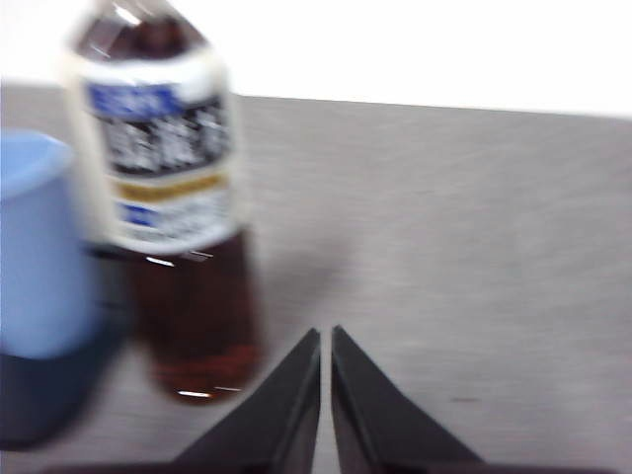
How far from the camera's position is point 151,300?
224 millimetres

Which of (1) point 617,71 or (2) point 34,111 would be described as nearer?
(2) point 34,111

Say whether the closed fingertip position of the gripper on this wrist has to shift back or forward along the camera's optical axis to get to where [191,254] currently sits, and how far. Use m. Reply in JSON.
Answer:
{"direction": "forward", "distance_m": 0.082}

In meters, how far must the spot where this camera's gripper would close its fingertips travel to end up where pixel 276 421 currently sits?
0.047

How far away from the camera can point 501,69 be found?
0.645 meters

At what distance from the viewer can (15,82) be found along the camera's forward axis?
66.9 centimetres

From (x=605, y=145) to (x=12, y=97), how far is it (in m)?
0.797

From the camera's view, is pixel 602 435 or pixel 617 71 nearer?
pixel 602 435

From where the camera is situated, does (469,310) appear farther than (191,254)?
Yes

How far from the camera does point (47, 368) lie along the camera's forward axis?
248 millimetres

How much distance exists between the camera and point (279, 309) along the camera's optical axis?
30.2 cm

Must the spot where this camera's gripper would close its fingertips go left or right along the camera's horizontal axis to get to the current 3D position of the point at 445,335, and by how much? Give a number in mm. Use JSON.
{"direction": "right", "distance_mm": 78}

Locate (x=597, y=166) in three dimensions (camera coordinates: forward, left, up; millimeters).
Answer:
(513, -314, 79)

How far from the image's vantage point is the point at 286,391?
0.284 feet

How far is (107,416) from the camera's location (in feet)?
0.759

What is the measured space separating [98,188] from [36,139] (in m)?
0.096

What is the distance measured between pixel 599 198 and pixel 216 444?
1.582 ft

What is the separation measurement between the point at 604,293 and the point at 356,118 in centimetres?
39.3

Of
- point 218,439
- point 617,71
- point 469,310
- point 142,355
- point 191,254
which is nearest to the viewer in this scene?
point 218,439

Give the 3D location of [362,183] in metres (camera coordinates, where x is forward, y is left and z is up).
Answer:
(0.459, -0.040, 0.054)

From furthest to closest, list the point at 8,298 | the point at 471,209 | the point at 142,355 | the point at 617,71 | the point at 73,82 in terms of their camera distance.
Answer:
1. the point at 617,71
2. the point at 471,209
3. the point at 142,355
4. the point at 8,298
5. the point at 73,82

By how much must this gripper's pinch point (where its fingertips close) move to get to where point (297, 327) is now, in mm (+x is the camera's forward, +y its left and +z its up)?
(165, 18, -30)

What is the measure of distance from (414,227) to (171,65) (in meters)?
0.272

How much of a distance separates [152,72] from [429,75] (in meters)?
0.572

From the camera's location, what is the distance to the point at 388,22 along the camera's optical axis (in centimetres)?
62.4

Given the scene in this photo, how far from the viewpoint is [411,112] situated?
2.134 feet

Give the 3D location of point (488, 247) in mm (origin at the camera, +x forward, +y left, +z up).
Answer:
(371, -137, -10)
